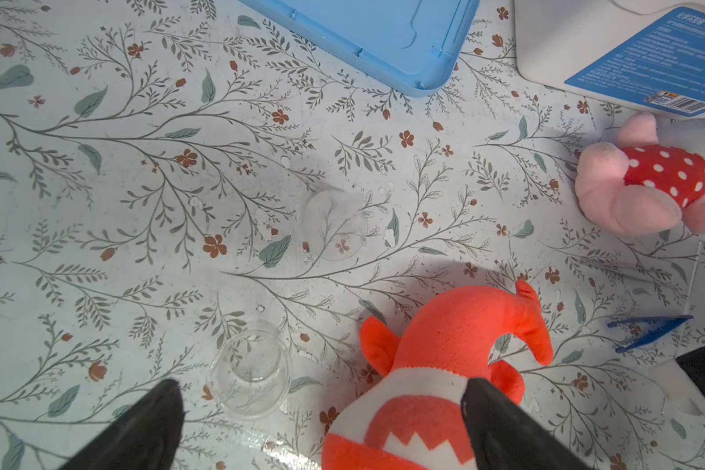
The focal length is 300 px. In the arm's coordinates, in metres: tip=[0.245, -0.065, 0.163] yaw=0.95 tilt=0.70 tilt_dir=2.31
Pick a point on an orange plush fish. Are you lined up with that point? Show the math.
Orange plush fish: at (398, 446)
Going straight down, the gripper lands at: (291, 334)
Offset right in the image ≈ 0.059 m
Offset up in the image ≈ -0.051 m
Image right, in the arm's axes = (cos(yaw), sin(yaw)) = (cos(0.95), sin(0.95)) = (0.582, 0.813)
Image up, in the arm's axes = (-sin(yaw), cos(yaw)) = (-0.813, 0.582)
Move = offset right × image right + offset up × image up = 0.059 × (0.582, 0.813) + (-0.051) × (-0.813, 0.582) = (0.076, 0.018) m
Goal = tip + move = (0.245, -0.065) + (0.076, 0.018) = (0.321, -0.047) m
Distance to move = √(0.076² + 0.018²) = 0.078 m
Lined up (within 0.02 m)? 0.078 ≥ 0.02, so no
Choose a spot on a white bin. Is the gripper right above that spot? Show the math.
White bin: at (657, 36)
Going straight down, the gripper lands at: (291, 334)
Offset right in the image ≈ 0.313 m
Offset up in the image ≈ 0.238 m
Image right, in the arm's axes = (cos(yaw), sin(yaw)) = (cos(0.95), sin(0.95)) = (0.582, 0.813)
Image up, in the arm's axes = (-sin(yaw), cos(yaw)) = (-0.813, 0.582)
Move = offset right × image right + offset up × image up = 0.313 × (0.582, 0.813) + 0.238 × (-0.813, 0.582) = (-0.011, 0.393) m
Goal = tip + move = (0.245, -0.065) + (-0.011, 0.393) = (0.234, 0.328) m
Distance to move = √((-0.011)² + 0.393²) = 0.393 m
Lined up (within 0.02 m)? 0.393 ≥ 0.02, so no
